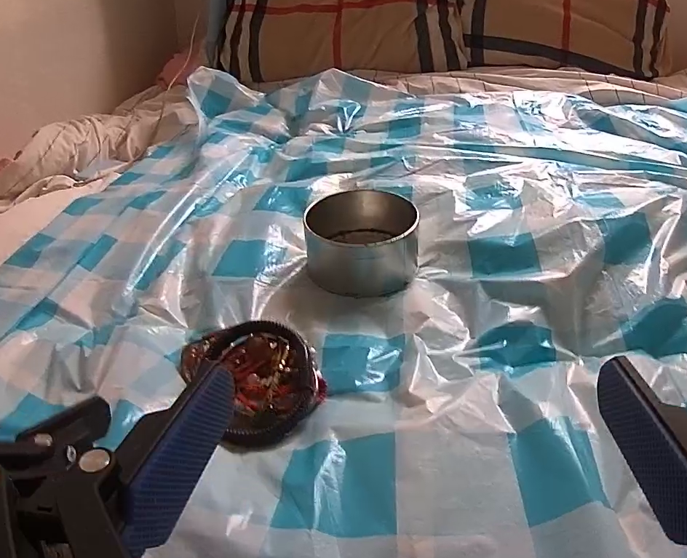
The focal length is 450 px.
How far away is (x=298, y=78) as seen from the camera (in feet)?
3.346

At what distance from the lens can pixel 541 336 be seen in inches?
11.28

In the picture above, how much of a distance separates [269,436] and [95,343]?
0.575 feet

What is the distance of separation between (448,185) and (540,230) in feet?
0.457

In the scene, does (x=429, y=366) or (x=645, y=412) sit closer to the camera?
(x=645, y=412)

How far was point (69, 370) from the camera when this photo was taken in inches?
11.35

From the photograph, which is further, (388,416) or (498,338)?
(498,338)

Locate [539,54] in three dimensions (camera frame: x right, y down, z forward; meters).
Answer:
(0.455, -0.535, 0.898)

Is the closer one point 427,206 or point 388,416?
point 388,416

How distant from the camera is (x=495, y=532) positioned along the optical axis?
6.48 inches

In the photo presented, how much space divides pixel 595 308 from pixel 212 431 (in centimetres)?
28.6

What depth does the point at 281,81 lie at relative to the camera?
103.4 cm

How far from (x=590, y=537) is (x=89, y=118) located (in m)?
0.993

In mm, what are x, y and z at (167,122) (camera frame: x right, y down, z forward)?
(-378, -314, 849)

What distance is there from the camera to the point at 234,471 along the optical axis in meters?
0.209

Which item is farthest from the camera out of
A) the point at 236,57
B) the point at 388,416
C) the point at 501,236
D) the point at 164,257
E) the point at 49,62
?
the point at 236,57

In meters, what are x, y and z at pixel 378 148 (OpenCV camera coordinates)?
(0.047, -0.188, 0.625)

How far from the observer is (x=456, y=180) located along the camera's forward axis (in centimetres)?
48.0

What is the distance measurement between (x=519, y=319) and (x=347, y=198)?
19.5cm

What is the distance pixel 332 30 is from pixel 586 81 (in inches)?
23.51

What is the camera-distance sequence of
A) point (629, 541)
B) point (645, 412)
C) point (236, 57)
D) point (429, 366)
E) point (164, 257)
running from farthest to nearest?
point (236, 57) → point (164, 257) → point (429, 366) → point (629, 541) → point (645, 412)

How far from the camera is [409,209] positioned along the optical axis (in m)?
0.388

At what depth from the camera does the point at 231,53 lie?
1031 mm
